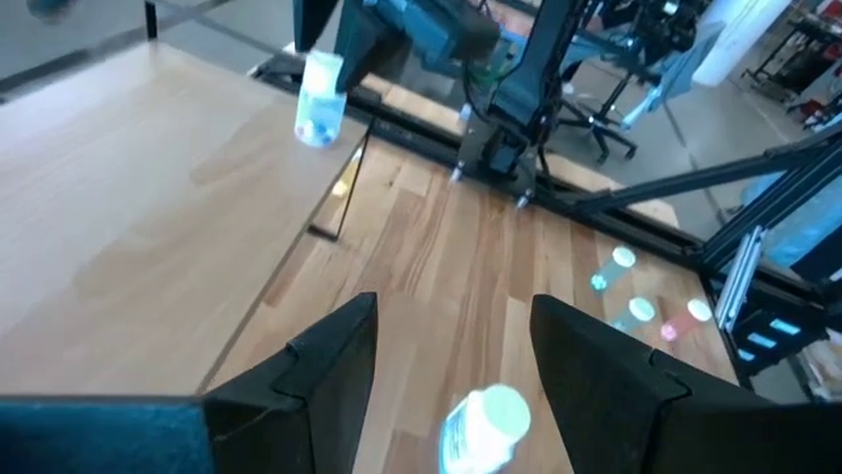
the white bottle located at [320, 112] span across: 3.3 centimeters.
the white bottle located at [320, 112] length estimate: 6.9 centimeters.
